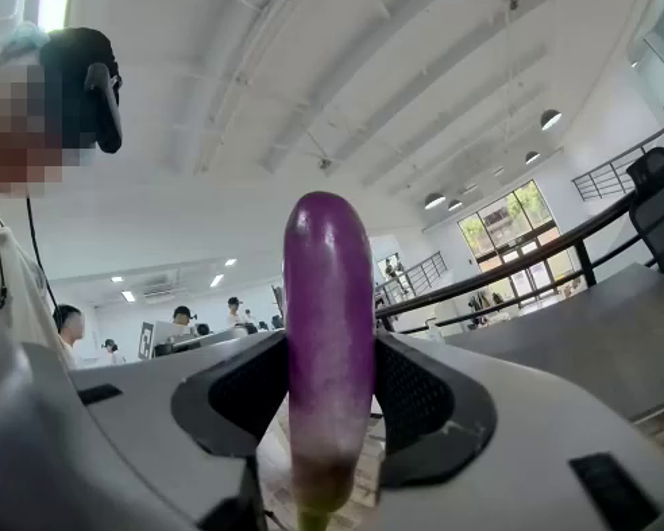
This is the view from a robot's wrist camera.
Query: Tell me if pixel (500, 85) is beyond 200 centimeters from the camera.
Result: Yes.
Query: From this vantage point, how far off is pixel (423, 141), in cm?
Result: 408.4
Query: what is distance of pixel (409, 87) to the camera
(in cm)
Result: 262.8
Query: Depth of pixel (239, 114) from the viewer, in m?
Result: 2.080
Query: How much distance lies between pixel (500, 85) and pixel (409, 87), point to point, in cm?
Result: 228.4
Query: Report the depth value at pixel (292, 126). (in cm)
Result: 266.8
